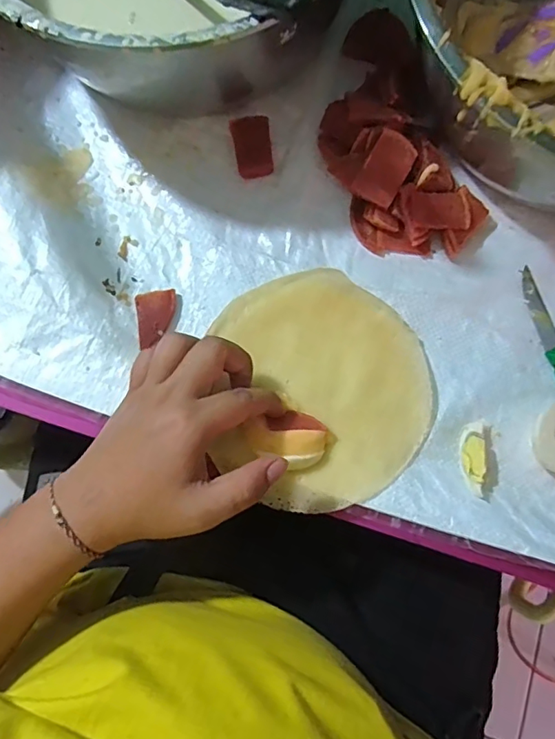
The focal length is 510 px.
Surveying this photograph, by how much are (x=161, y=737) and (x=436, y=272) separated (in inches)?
13.42

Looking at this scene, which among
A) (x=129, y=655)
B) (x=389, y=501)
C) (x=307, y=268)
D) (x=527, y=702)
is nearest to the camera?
(x=129, y=655)

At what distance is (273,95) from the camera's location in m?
0.415

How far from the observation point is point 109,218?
401 millimetres

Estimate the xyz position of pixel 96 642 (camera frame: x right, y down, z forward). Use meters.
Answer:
(-0.109, 0.164, 0.308)

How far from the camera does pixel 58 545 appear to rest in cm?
29.7

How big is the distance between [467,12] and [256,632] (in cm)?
50.3

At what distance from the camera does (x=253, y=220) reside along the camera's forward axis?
40.3 centimetres

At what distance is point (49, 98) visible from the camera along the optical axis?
41.8 centimetres

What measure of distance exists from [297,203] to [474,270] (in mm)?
146

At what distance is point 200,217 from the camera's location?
40.0 centimetres

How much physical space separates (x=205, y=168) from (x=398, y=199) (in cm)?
15.2

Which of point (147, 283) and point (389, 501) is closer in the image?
point (389, 501)

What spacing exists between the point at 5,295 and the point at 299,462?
0.247 m

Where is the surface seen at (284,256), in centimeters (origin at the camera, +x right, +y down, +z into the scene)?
(0.5, -8.6, 39.4)

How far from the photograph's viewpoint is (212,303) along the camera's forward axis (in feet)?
1.276

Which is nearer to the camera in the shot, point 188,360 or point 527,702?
point 188,360

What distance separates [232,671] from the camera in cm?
28.4

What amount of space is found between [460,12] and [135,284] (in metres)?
0.351

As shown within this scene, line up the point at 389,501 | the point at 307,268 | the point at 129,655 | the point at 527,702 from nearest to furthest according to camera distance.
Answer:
the point at 129,655
the point at 389,501
the point at 307,268
the point at 527,702

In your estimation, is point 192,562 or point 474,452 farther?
point 192,562

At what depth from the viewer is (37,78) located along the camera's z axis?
1.381ft

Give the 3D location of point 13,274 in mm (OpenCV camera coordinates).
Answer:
(-196, -71, 380)
